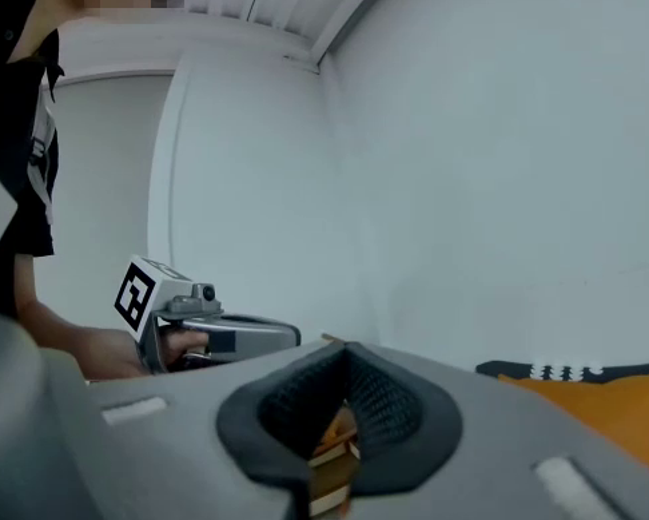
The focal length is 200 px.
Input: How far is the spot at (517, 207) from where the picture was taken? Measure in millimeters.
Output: Estimated at 468 mm.
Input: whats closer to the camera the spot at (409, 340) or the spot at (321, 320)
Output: Closer: the spot at (409, 340)
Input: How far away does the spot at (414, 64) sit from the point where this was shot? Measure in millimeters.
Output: 675 mm from the camera.
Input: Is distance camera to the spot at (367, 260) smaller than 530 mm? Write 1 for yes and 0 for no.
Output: 0
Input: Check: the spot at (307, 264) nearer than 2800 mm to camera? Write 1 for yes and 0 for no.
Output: 1
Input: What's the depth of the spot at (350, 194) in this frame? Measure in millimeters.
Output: 1215 mm.
